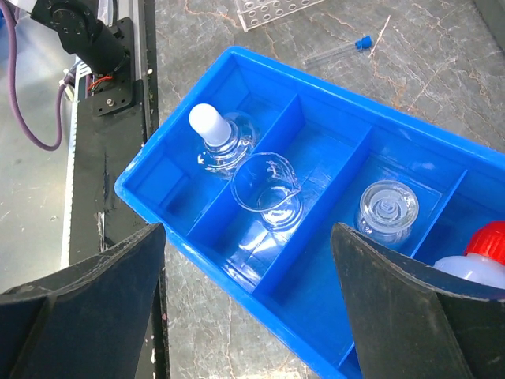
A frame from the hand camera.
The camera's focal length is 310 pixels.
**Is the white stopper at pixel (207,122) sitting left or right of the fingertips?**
For the white stopper at pixel (207,122), it's left.

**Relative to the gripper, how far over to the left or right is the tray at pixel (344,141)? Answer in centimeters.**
Roughly 10.4 cm right.

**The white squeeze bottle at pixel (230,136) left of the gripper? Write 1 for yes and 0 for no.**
1

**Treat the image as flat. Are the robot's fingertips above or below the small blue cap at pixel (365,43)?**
In the image, the robot's fingertips are below the small blue cap at pixel (365,43).

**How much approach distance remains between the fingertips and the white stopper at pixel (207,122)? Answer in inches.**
Approximately 5.8 in.

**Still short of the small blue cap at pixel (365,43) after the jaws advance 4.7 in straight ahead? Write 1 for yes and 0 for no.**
1

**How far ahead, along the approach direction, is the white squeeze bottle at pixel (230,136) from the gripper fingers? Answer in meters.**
Something like 0.159 m.

